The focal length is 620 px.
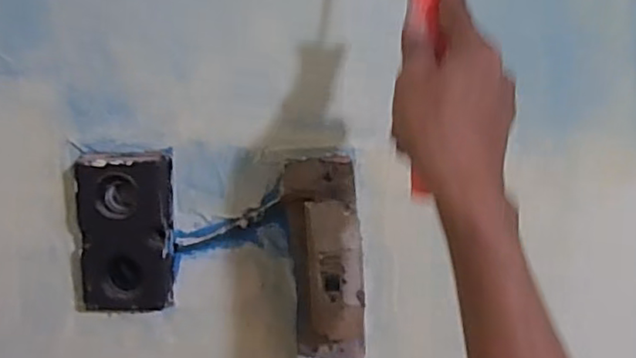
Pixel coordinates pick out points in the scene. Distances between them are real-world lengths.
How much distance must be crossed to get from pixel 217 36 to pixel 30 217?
237mm

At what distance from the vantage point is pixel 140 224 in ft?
1.750

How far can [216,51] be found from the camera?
564 millimetres

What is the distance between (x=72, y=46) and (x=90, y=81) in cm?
3.4

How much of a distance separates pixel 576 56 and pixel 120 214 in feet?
1.415

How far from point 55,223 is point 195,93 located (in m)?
0.175

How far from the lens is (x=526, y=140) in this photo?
57.1 centimetres

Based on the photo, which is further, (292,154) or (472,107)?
(292,154)

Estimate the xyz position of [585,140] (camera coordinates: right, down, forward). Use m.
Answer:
(0.252, -0.036, 0.586)

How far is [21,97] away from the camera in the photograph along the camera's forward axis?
55.8cm

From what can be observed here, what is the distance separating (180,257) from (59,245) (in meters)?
0.112

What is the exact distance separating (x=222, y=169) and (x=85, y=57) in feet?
0.522

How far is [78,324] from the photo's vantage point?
0.581 m

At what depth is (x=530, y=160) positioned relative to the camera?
580mm

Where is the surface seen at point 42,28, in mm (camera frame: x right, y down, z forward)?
(-247, -135, 559)

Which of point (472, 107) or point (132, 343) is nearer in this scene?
point (472, 107)

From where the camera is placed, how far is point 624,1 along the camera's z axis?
564 millimetres

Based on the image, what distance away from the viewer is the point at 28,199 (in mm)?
565

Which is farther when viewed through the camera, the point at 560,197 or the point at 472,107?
the point at 560,197

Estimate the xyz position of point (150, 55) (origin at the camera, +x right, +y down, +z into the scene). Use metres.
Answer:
(-0.151, -0.112, 0.563)

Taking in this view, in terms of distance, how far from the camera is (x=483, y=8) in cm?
55.2
